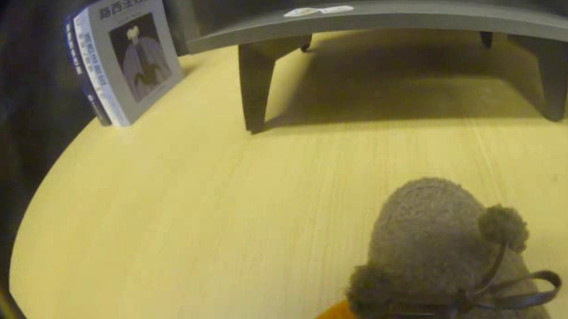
Q: Tell me the distance from the viewpoint to pixel (x=259, y=221). In centimeters, please. Roughly is fine.
A: It's about 22 cm away.
Q: Tell me the distance from the viewpoint to pixel (x=231, y=15). In centimeters, please. Roughly is fine.
A: It's about 27 cm away.
Q: Tell me the distance from the viewpoint to pixel (x=324, y=257). In centimeters, please. Roughly is fine.
A: It's about 18 cm away.
Q: Tell me the distance from the viewpoint to pixel (x=199, y=310). In centimeters, please. Roughly is fine.
A: It's about 18 cm away.
Q: Tell me the distance from the viewpoint to pixel (x=434, y=16). In centimeters, please. Roughly is fine.
A: It's about 19 cm away.
